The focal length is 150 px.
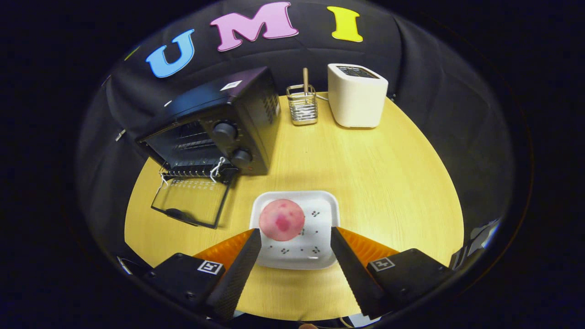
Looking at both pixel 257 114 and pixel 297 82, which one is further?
pixel 297 82

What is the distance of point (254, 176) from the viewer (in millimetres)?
313

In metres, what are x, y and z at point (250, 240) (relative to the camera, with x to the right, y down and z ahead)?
(-0.043, 0.074, 0.120)

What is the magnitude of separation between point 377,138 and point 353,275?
1.152 ft

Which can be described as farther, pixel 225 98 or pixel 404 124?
pixel 404 124

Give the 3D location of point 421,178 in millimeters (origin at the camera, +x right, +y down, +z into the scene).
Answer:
(276, 21, 244)

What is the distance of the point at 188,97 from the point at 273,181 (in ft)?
0.94

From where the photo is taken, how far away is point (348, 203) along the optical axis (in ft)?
0.82

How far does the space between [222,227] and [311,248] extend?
0.576ft

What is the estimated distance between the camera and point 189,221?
22.6cm

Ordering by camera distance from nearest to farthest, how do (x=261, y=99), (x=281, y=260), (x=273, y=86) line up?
1. (x=281, y=260)
2. (x=261, y=99)
3. (x=273, y=86)

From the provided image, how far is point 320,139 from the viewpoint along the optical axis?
35.2 cm

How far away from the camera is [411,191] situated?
0.23m

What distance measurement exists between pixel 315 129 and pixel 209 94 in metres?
0.27

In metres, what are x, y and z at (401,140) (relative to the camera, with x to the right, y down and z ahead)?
(0.272, -0.089, 0.314)

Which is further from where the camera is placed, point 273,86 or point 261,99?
point 273,86

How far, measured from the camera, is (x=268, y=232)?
0.770ft

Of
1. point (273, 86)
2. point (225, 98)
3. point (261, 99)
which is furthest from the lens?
point (273, 86)

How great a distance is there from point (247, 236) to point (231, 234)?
0.15m

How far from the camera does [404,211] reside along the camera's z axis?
0.22 meters

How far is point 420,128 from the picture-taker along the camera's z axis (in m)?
0.61

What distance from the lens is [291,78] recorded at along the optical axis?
20.70 inches

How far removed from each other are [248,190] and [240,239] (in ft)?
0.60
